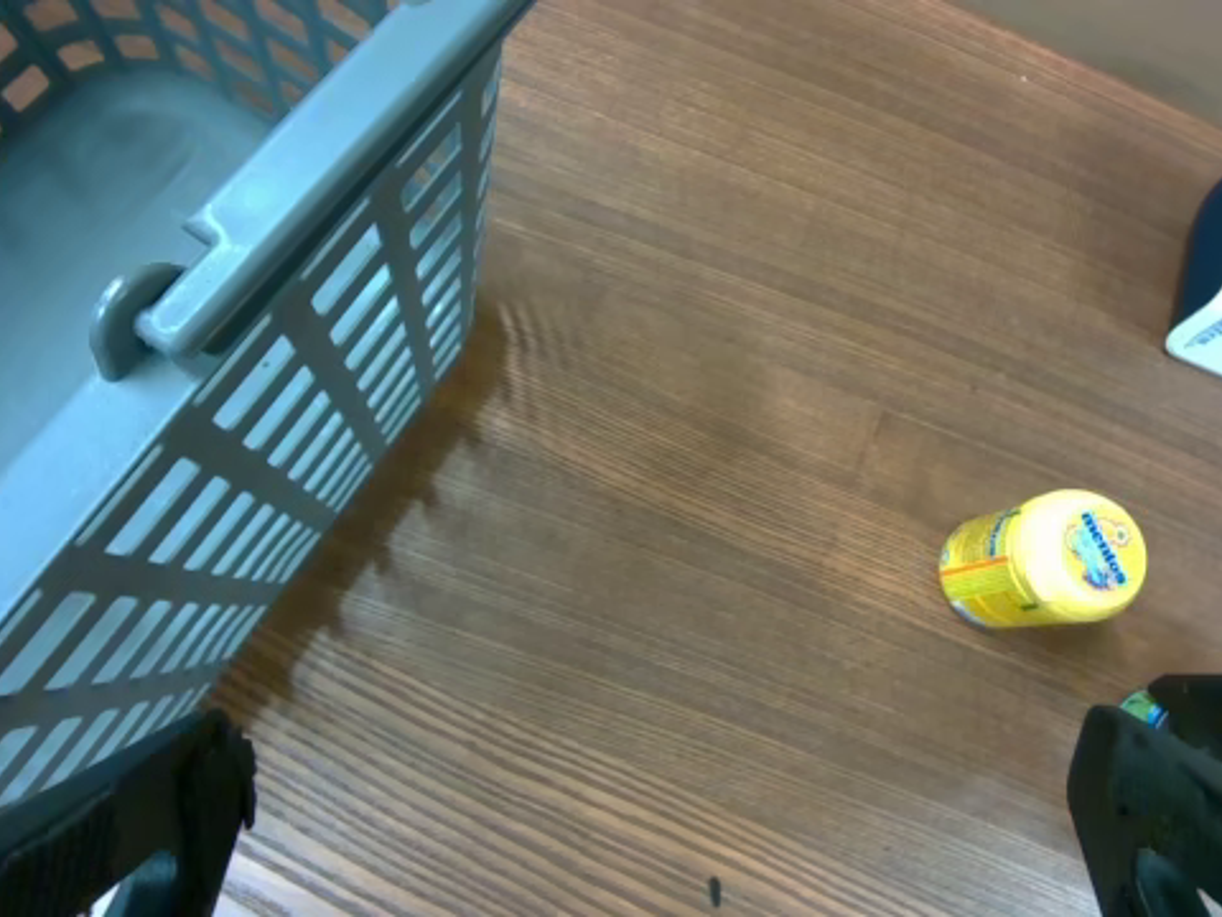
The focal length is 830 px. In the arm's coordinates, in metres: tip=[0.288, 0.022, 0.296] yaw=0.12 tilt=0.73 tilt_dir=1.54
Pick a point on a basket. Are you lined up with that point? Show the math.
Basket: pixel (131, 441)
Going straight down, the gripper lands at: (570, 699)
Error right in the image: about -0.081 m
Error up in the image: about 0.045 m
Image right, in the arm's axes = (cos(yaw), sin(yaw)) = (cos(0.12), sin(0.12)) = (0.993, 0.120)
Image up, in the arm's axes = (-sin(yaw), cos(yaw)) = (-0.120, 0.993)
Move = error right * image right + error up * image up = -0.081 * (0.993, 0.120) + 0.045 * (-0.120, 0.993) = (-0.086, 0.035) m
Target = tip + move = (0.288, 0.022) + (-0.086, 0.035) = (0.202, 0.057) m
Length of the move = sqrt((-0.086)^2 + 0.035^2) = 0.093 m
Lined up (within 0.02 m)? 0.093 >= 0.02, so no
